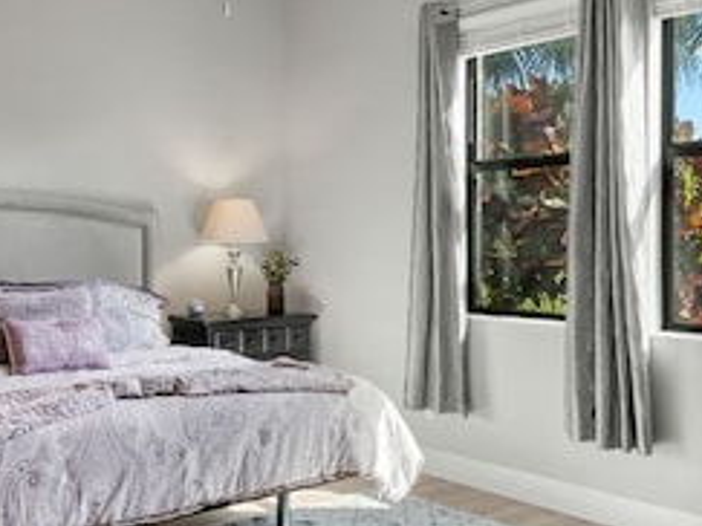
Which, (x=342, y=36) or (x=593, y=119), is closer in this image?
(x=593, y=119)

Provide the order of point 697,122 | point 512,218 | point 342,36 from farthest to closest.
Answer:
point 342,36, point 512,218, point 697,122

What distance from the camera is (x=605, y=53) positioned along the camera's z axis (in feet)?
12.6

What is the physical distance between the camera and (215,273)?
5.67 meters

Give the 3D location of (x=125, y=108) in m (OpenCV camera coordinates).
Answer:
(-1.27, -0.88, 5.27)

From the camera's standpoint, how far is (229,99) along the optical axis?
5694 millimetres

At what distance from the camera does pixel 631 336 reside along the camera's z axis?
12.4 ft

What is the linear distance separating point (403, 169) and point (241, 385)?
205 cm

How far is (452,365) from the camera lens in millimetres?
4674

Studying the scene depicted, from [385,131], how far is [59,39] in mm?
1829

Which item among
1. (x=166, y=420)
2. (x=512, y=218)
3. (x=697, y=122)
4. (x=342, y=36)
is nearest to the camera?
(x=166, y=420)

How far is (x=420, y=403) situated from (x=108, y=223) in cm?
195

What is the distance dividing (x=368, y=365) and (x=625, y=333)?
1854 millimetres

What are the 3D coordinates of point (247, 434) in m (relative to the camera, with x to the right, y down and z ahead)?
(-0.36, 0.60, 3.27)

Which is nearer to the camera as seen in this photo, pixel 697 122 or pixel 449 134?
pixel 697 122

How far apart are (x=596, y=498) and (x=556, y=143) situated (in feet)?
5.35

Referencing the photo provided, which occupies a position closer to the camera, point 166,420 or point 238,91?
point 166,420

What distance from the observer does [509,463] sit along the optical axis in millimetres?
4507

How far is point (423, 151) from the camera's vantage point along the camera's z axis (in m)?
4.74

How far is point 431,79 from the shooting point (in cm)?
472

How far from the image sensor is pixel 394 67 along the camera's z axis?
508cm

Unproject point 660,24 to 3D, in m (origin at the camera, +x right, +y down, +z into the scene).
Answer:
(1.28, -0.99, 3.85)

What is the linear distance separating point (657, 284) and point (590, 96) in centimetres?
83
